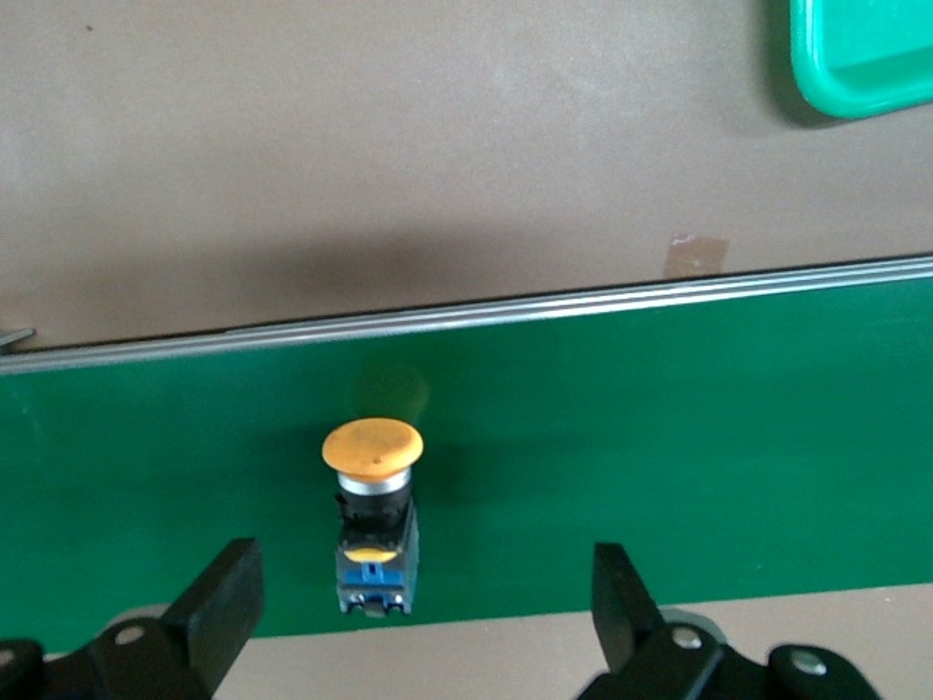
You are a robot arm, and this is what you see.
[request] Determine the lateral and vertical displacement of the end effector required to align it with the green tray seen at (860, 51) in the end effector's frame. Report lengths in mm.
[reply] You'd move 188 mm right and 184 mm up.
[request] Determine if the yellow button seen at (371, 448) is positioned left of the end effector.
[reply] Yep
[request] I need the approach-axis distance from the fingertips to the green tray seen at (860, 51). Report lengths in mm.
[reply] Roughly 109 mm.
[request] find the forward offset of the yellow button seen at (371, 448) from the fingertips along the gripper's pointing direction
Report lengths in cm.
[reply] About 6.0 cm.
